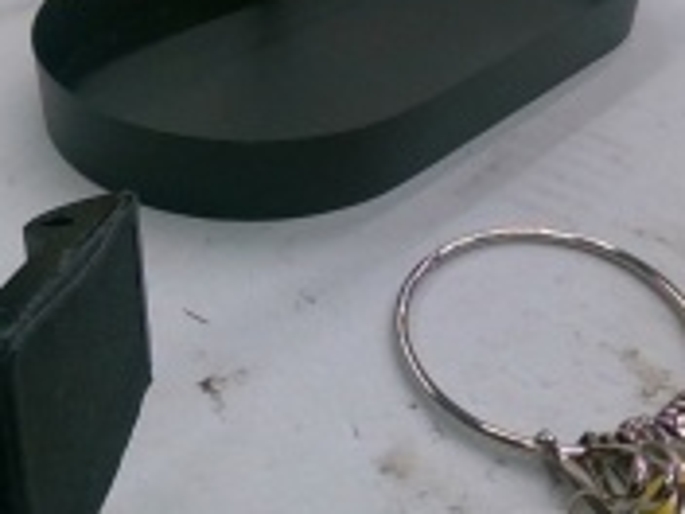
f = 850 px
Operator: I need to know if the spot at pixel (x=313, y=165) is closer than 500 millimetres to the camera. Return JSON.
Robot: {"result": true}
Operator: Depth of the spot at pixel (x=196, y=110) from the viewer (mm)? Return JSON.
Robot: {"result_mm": 311}
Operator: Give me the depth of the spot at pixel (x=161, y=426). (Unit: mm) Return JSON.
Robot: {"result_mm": 206}
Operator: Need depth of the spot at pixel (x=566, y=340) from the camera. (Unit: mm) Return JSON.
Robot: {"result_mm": 235}
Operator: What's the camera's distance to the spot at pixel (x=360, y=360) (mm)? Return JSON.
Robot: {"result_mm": 225}
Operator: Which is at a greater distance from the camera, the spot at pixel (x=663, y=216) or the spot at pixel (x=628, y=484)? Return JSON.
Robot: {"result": "spot at pixel (x=663, y=216)"}
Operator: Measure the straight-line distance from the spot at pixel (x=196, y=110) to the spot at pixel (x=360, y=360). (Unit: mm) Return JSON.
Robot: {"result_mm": 132}
